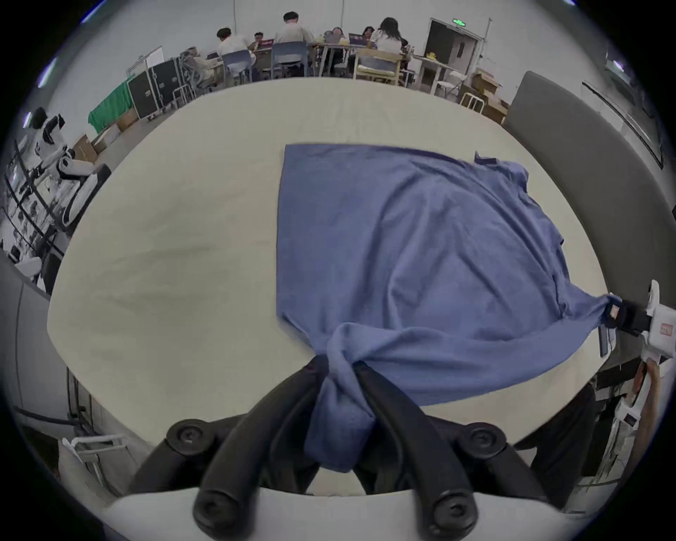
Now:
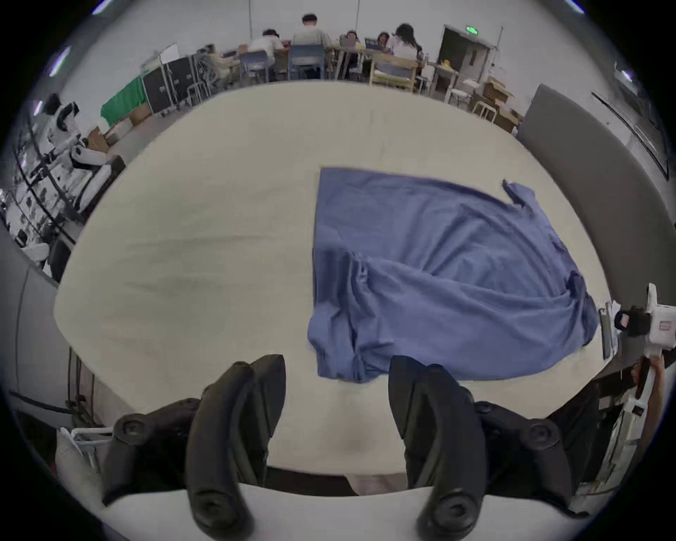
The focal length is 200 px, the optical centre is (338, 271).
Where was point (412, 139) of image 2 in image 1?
[383, 129]
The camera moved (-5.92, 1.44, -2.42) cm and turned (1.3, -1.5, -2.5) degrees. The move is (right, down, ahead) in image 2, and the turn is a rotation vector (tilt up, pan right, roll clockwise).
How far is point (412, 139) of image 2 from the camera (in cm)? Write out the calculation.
Same point in image 1: (383, 129)
Lens distortion: too large to triangulate
Estimated depth ≈ 44.3 cm
